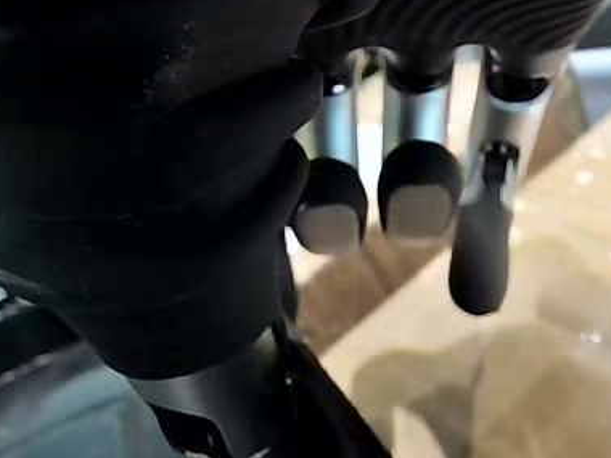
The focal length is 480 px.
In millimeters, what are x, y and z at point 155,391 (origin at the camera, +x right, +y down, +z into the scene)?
(-25, 27, 81)

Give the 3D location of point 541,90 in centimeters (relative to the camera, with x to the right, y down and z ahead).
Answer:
(5.5, -3.2, 11.1)

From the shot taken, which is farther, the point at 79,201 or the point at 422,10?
the point at 422,10

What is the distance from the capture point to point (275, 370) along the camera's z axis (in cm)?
9.3

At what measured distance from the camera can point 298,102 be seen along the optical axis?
0.207ft

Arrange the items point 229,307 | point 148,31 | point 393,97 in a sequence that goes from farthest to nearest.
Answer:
point 393,97
point 229,307
point 148,31

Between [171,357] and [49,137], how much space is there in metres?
0.04

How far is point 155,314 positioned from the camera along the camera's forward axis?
0.07 metres

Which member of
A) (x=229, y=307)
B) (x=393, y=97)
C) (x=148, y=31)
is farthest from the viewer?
(x=393, y=97)

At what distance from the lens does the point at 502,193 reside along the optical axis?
0.12m

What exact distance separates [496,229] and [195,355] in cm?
8.0

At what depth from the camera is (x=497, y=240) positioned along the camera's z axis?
0.12 m

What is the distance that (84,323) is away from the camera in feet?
0.23

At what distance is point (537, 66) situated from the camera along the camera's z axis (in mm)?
102

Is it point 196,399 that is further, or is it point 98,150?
point 196,399

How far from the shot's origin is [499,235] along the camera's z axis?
0.388 feet

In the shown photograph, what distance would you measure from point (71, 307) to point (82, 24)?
0.119ft

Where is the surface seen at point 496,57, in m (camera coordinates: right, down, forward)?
(0.040, -0.036, 0.101)

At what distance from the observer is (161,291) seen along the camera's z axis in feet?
0.21

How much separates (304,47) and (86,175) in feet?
0.15

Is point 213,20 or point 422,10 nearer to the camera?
point 213,20

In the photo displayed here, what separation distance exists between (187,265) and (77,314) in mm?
18

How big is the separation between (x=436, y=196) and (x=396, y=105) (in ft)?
0.08
